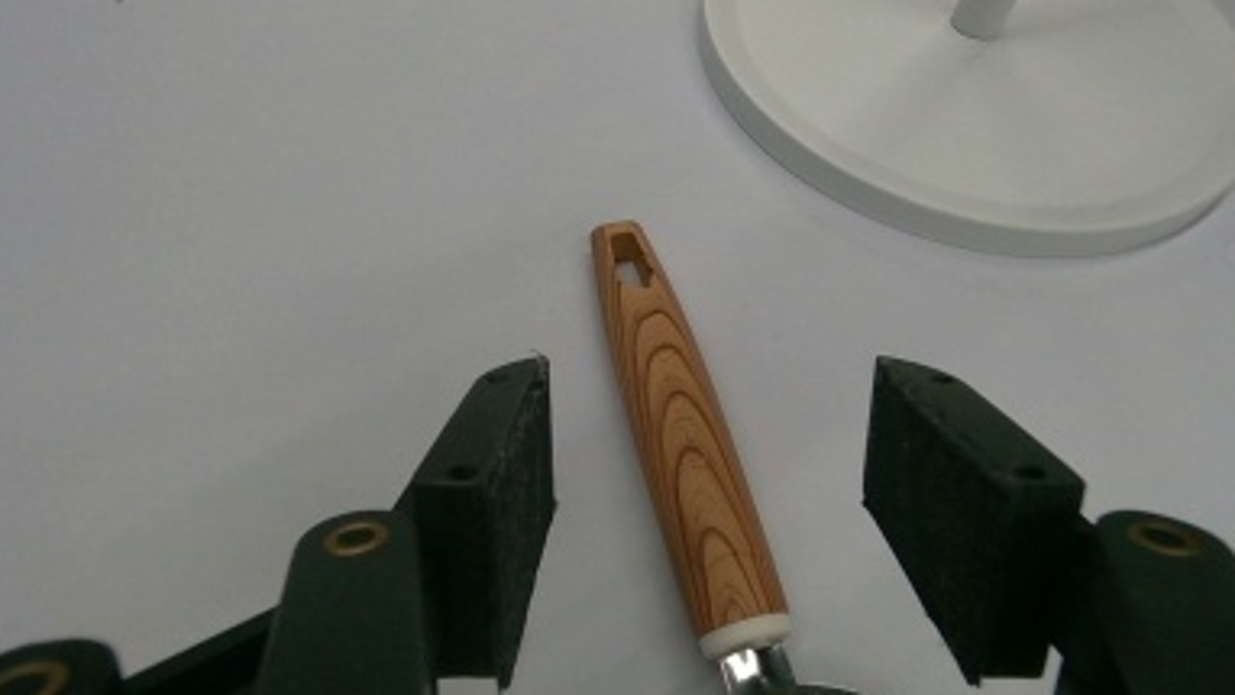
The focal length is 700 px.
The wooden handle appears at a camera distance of 15cm.
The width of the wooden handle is 2cm.
